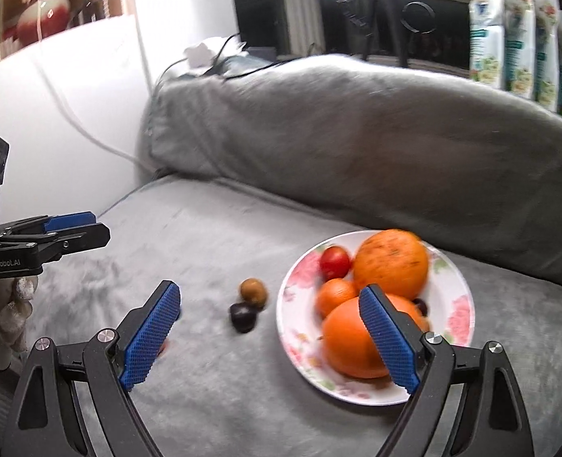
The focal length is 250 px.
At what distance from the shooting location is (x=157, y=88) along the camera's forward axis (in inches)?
16.11

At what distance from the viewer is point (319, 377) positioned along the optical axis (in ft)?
0.498

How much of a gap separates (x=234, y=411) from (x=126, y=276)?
22.2 cm

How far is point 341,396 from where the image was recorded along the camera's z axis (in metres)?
0.136

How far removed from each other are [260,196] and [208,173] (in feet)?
0.410

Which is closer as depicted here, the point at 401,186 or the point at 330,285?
the point at 330,285

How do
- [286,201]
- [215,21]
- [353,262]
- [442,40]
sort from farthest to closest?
[442,40] → [215,21] → [286,201] → [353,262]

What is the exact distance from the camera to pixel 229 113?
328 mm

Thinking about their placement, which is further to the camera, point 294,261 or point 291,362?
point 294,261

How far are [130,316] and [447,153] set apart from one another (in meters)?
0.283

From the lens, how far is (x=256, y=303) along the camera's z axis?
0.228 metres

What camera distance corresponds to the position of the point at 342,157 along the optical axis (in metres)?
0.271

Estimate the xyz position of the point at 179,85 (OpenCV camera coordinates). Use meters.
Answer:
(-0.186, -0.266, 0.379)

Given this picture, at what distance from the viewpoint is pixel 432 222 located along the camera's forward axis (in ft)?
0.852

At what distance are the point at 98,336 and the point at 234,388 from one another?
14.5 cm

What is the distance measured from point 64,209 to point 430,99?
592 millimetres

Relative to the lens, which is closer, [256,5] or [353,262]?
[353,262]

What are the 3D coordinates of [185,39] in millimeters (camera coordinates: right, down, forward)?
(-219, -444, 430)

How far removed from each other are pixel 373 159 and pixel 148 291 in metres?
0.300

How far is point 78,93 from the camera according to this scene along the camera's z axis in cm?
29.5

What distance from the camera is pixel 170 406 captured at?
15.4 centimetres

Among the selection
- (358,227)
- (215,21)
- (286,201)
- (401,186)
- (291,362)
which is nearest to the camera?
(291,362)

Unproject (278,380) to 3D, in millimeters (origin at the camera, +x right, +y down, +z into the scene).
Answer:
(0, 124, 175)
